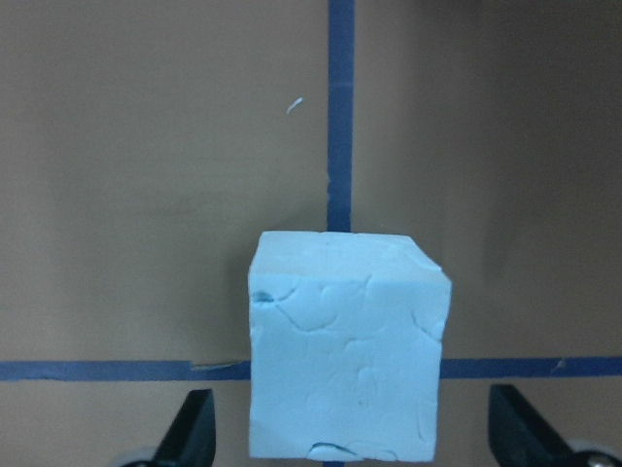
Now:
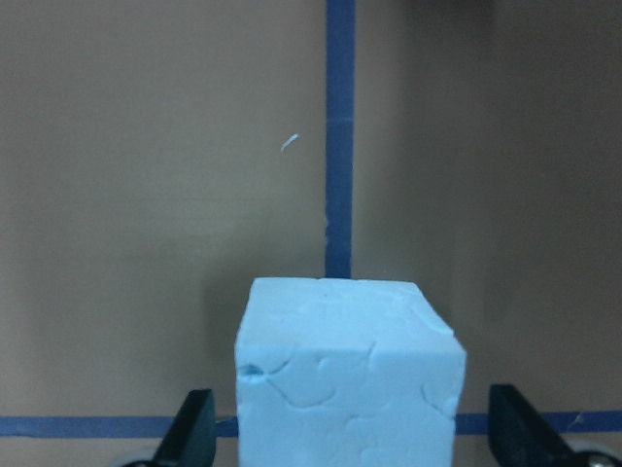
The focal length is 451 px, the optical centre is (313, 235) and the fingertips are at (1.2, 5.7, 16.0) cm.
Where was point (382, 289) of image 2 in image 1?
[379, 240]
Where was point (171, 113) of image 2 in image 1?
[186, 77]
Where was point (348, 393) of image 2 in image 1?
[348, 317]
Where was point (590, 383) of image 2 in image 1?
[571, 331]
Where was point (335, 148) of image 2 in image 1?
[337, 111]
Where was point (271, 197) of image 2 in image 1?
[278, 156]
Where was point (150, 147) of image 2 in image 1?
[167, 109]
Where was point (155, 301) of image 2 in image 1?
[171, 253]
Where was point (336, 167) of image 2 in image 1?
[337, 129]
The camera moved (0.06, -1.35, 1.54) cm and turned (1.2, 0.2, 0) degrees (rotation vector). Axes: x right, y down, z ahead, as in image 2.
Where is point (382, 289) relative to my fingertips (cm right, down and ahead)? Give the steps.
Match in image 1: (379, 240)
Lens distortion: small
With the camera's turn undone = (379, 240) rotated by (-1.2, -0.2, 0) degrees = (377, 249)
Parallax in y = 249 - 289 = -40 px
Pixels from centre = 249 - 235 = 14 px
Depth = (focal length * move down - pixels from centre * move ahead) / parallax = (451 * (-1.35) - 14 * 1.54) / (-40) = (-608.85 - 21.56) / (-40) = -630.41 / (-40) = 15.8 cm
Right of the camera = (x - centre x) * depth / focal length = (382 - 313) * 15.8 / 451 = 2.4 cm
Down from the camera = (y - centre y) * depth / focal length = (289 - 235) * 15.8 / 451 = 1.9 cm
Offset = (right, down, depth) - fingertips = (2.4, 1.9, 15.8) - (1.2, 5.7, 16.0) = (1.2, -3.8, -0.2) cm
Between the fingers? no
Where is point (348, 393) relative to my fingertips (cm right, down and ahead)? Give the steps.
Match in image 1: (348, 317)
Lens distortion: small
With the camera's turn undone = (348, 317) rotated by (-1.2, -0.2, 0) degrees = (347, 327)
Parallax in y = 327 - 393 = -66 px
Pixels from centre = 327 - 235 = 92 px
Depth = (focal length * move down - pixels from centre * move ahead) / parallax = (451 * (-1.35) - 92 * 1.54) / (-66) = (-608.85 - 141.68) / (-66) = -750.53 / (-66) = 11.4 cm
Right of the camera = (x - centre x) * depth / focal length = (348 - 313) * 11.4 / 451 = 0.9 cm
Down from the camera = (y - centre y) * depth / focal length = (393 - 235) * 11.4 / 451 = 4.0 cm
Offset = (right, down, depth) - fingertips = (0.9, 4.0, 11.4) - (1.2, 5.7, 16.0) = (-0.3, -1.7, -4.6) cm
Between the fingers? no
